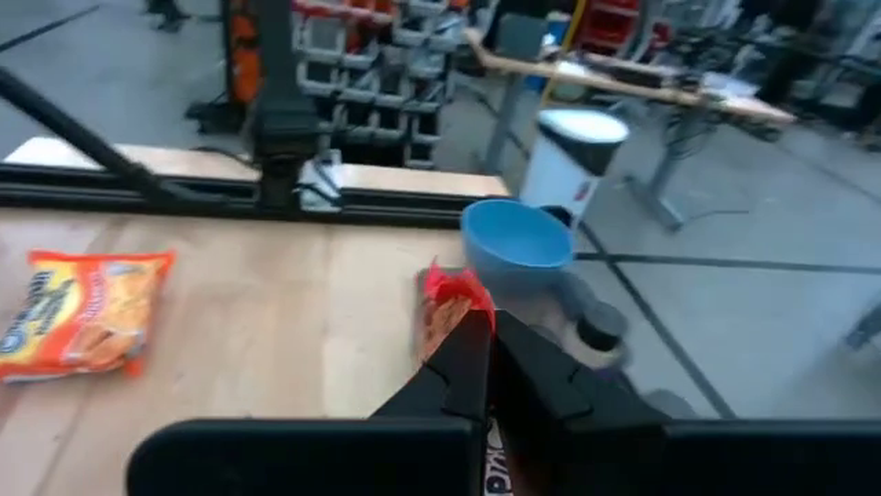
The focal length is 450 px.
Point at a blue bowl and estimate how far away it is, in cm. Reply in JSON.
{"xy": [518, 240], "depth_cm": 62.4}
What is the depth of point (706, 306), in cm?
216.0
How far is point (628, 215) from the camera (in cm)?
278.1
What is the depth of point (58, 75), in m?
2.566
